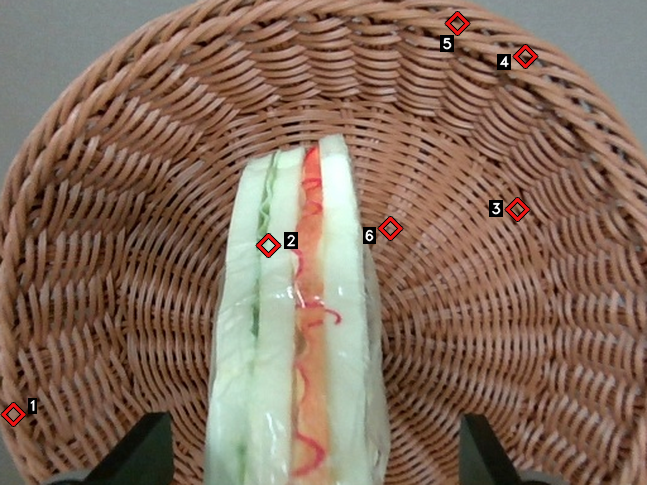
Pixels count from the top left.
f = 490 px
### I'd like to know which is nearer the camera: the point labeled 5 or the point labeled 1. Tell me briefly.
the point labeled 5

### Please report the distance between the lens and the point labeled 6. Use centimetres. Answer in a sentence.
I'd say 23.3 cm.

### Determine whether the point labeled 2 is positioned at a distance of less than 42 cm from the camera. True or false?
True.

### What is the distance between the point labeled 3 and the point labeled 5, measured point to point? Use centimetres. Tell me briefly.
About 9.1 cm.

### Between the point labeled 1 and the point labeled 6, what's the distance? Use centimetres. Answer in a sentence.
I get 18.4 cm.

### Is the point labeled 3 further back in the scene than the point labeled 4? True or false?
True.

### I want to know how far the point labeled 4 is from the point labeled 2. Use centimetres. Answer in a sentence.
The distance is about 11.7 cm.

